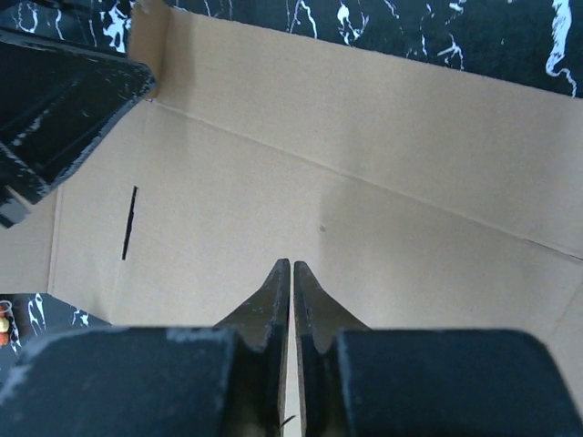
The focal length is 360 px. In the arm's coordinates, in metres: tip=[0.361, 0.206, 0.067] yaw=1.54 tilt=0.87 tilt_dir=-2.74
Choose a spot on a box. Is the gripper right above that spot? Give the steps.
Box: at (424, 184)
Where the gripper would land: (335, 248)
Offset right in the picture ≈ 0.046 m
Offset up in the picture ≈ 0.035 m
Picture right, in the arm's axes = (cos(yaw), sin(yaw)) = (cos(1.54), sin(1.54)) = (0.031, 1.000)
Picture up, in the arm's axes = (-sin(yaw), cos(yaw)) = (-1.000, 0.031)
Move = offset right × picture right + offset up × picture up = 0.046 × (0.031, 1.000) + 0.035 × (-1.000, 0.031) = (-0.034, 0.047) m
Goal = tip + move = (0.361, 0.206) + (-0.034, 0.047) = (0.327, 0.253) m
Distance to move = √((-0.034)² + 0.047²) = 0.058 m
Lined up (within 0.02 m)? 0.058 ≥ 0.02, so no
